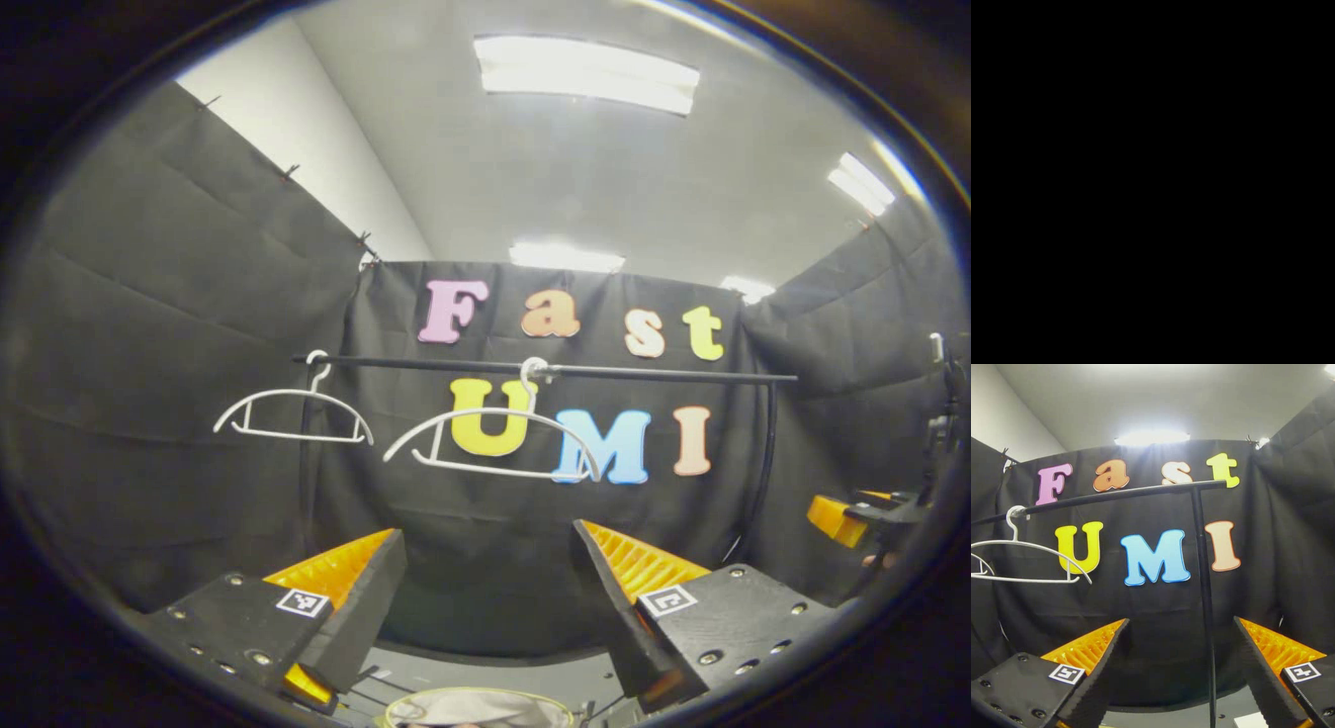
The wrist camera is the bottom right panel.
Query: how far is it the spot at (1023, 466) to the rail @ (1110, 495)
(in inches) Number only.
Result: 53.3
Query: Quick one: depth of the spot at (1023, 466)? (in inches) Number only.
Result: 46.8
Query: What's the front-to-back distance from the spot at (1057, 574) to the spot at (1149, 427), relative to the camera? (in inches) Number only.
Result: 55.8
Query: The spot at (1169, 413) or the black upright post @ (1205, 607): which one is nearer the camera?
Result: black upright post @ (1205, 607)
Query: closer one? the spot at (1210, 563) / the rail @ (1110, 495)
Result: rail @ (1110, 495)
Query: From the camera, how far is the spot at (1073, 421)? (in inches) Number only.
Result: 84.5
